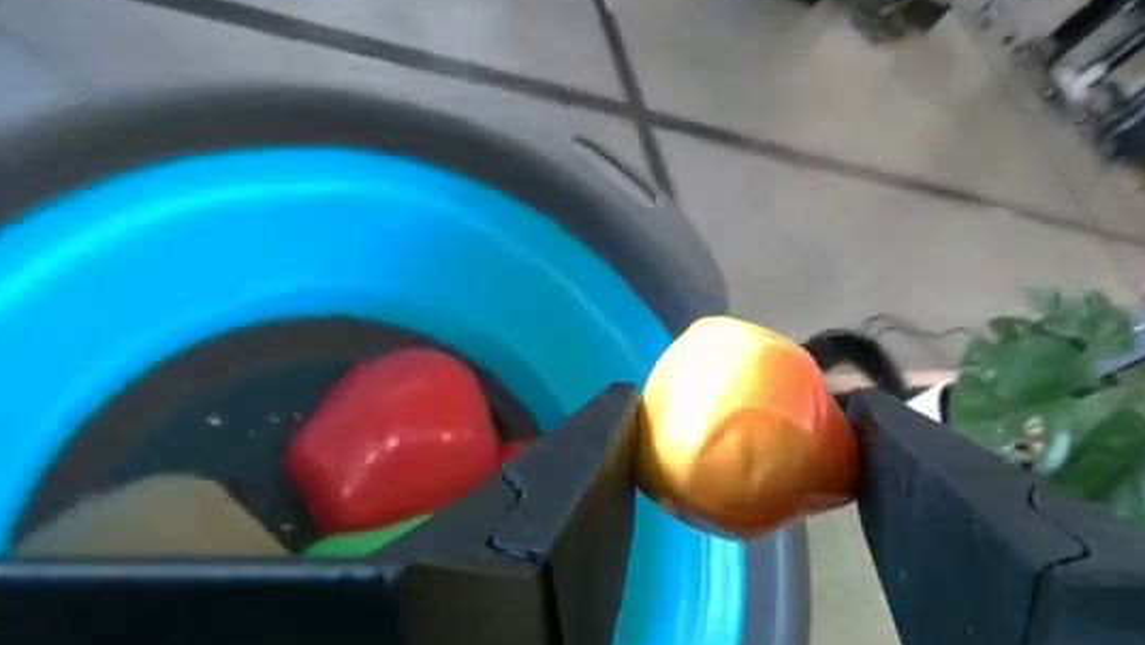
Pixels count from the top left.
the small orange-yellow fruit physical width ... 2.9 centimetres
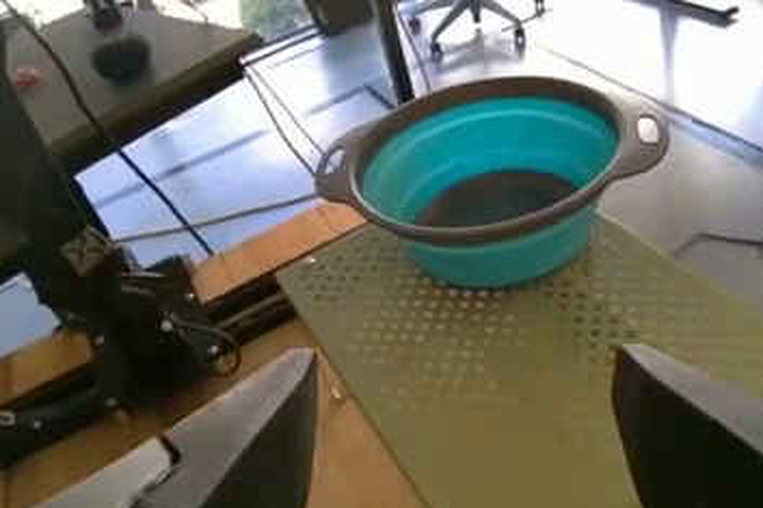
the blue bowl physical width ... 20.3 centimetres
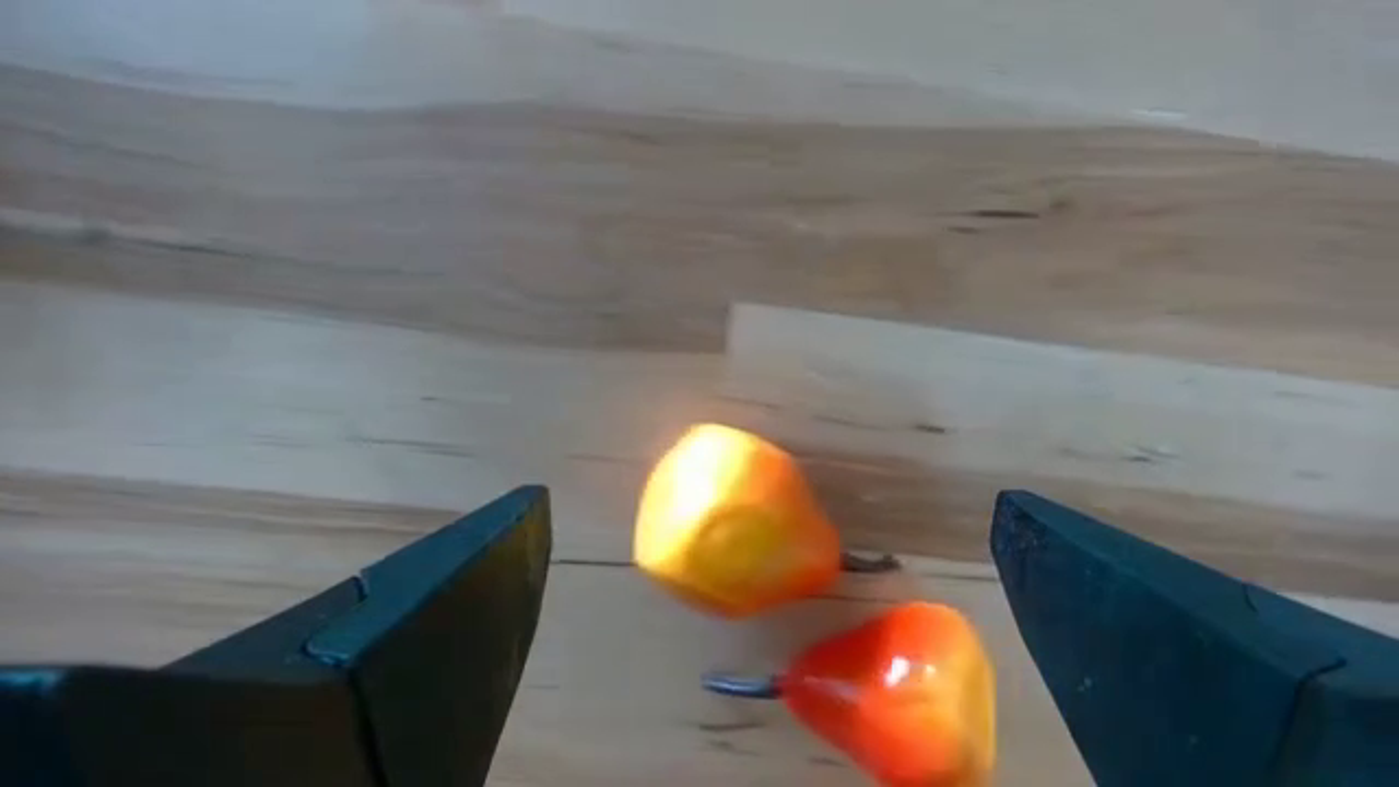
the orange-yellow fruit physical width ... 3.4 centimetres
